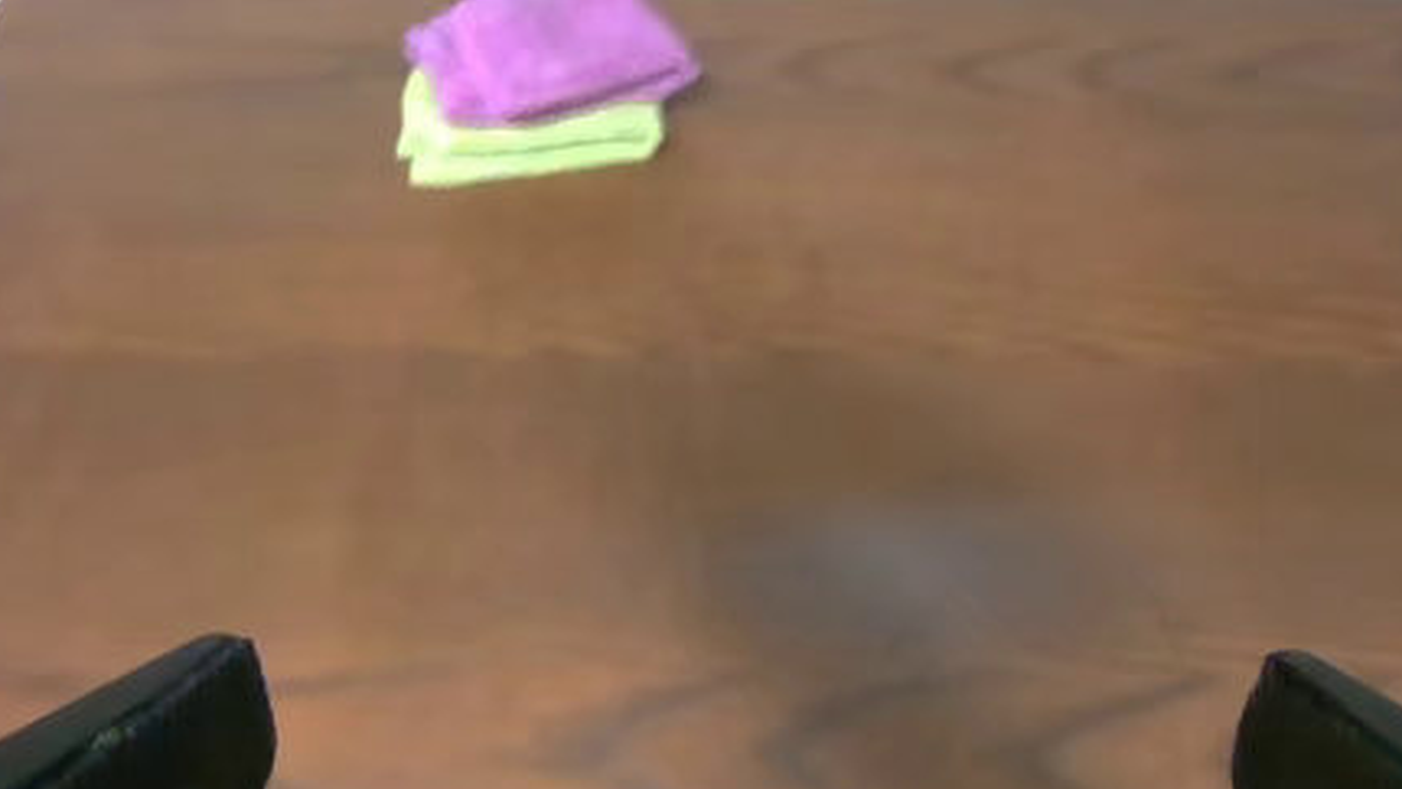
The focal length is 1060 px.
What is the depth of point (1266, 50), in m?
0.755
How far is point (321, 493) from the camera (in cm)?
55.5
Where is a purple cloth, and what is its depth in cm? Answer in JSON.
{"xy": [529, 57], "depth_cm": 65.0}
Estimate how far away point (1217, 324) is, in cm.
61.3
